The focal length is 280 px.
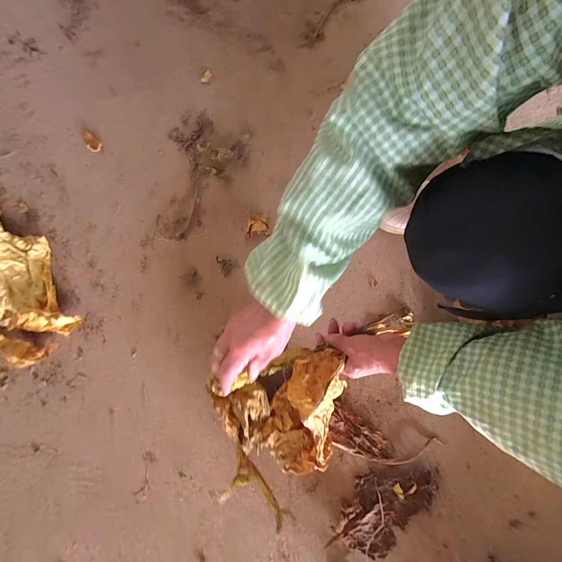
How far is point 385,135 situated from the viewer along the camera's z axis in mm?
226

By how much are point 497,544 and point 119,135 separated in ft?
3.262

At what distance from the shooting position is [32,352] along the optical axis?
45.6cm

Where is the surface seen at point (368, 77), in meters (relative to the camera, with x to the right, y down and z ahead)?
(0.070, -0.162, 0.221)

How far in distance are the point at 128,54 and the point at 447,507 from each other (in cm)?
107.3

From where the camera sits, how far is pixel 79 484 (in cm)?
44.2

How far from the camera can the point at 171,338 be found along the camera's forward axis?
1.593 feet

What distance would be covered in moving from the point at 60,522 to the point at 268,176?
0.669m

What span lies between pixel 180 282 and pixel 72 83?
50.5 centimetres

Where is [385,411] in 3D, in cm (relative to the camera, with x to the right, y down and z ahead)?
(17.9, 22.3, 47.6)

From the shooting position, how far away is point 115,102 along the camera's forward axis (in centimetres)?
56.4

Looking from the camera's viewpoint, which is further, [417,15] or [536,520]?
[536,520]

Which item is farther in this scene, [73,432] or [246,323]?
[73,432]

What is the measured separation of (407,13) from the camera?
0.202 metres

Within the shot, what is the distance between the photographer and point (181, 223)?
0.523 metres

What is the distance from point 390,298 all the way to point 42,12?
0.986 meters

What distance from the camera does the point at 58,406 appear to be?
46.3 cm

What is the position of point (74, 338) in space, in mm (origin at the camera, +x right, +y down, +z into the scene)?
(-356, 100, 480)

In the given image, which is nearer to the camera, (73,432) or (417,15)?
(417,15)

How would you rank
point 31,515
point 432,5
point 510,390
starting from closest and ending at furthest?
point 432,5 < point 510,390 < point 31,515

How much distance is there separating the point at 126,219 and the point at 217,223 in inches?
6.72

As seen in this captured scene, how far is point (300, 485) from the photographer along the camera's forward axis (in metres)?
0.454

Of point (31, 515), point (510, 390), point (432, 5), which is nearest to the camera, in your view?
point (432, 5)
